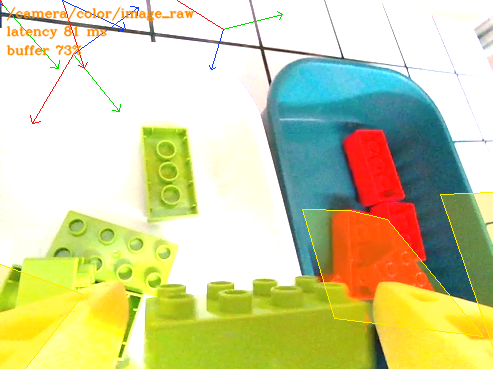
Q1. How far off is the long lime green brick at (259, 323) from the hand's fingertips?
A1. 1.3 centimetres

